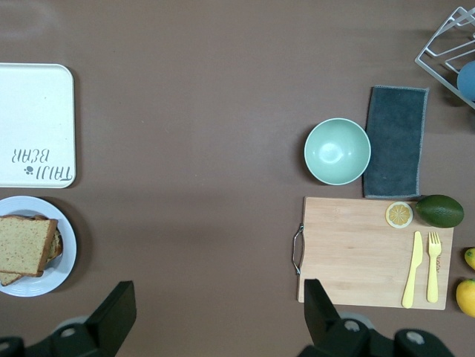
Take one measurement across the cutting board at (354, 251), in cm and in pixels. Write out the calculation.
True size ≈ 32.3 cm
Edges: (303, 249), (449, 256)
Apparent size = √((449 - 303)² + (256 - 249)²) = 146 px
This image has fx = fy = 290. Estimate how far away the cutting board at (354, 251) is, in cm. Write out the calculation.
Depth = focal length × true size / apparent size = 290 × 32.3 / 146 = 64.2 cm
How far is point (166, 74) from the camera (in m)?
0.613
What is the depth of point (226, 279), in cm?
64.5
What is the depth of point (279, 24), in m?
0.602
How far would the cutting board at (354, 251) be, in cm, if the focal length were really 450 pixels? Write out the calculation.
Depth = focal length × true size / apparent size = 450 × 32.3 / 146 = 99.6 cm
